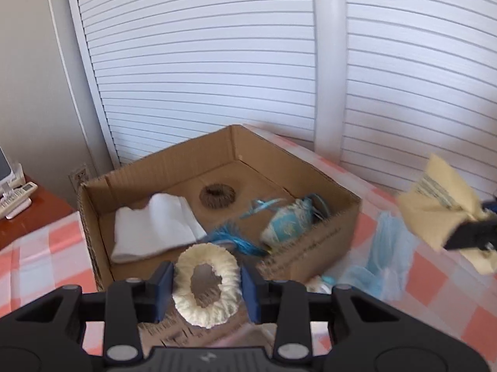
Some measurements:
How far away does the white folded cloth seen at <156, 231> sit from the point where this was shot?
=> 34.0 centimeters.
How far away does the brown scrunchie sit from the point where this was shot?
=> 38.2 centimeters.
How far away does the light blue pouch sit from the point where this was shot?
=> 30.7 centimeters.
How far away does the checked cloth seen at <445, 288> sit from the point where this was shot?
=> 22.9 centimeters.
